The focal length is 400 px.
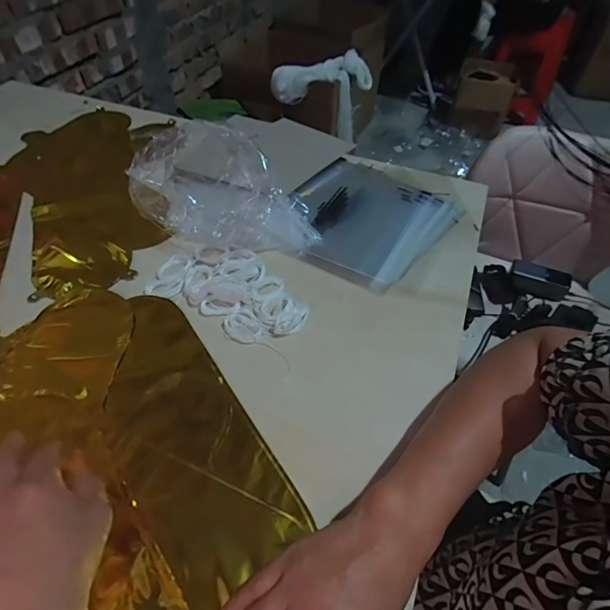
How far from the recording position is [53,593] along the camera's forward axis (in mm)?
236

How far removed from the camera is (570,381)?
0.944ft

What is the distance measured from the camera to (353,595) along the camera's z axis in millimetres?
254

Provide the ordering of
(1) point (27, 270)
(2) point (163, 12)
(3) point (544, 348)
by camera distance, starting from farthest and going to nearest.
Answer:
(2) point (163, 12) → (1) point (27, 270) → (3) point (544, 348)

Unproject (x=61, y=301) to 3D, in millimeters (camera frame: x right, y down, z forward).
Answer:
(-289, -5, 473)

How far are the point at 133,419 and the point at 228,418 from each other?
9.1 centimetres

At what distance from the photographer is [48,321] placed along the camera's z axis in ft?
1.498

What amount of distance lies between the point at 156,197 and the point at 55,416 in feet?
0.929

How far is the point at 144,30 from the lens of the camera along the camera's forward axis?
1.267m

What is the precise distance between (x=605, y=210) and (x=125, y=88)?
1387mm

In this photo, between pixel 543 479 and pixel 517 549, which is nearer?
pixel 517 549

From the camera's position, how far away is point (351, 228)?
0.573 metres

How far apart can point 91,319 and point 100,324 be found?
0.014 metres

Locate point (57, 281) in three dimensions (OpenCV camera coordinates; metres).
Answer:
(-0.304, -0.029, 0.490)

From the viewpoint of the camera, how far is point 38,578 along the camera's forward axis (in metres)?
0.238

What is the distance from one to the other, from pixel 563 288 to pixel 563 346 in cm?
73.2

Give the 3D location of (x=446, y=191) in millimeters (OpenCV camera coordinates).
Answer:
(220, -177, 622)

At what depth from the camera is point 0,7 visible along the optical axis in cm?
88.8

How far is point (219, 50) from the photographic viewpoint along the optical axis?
1630 millimetres

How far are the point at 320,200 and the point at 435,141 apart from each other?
203.5cm

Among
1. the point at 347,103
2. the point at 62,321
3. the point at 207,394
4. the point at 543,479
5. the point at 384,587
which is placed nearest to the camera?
the point at 384,587

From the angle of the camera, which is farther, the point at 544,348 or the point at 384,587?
the point at 544,348

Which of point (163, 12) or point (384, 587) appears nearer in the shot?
point (384, 587)
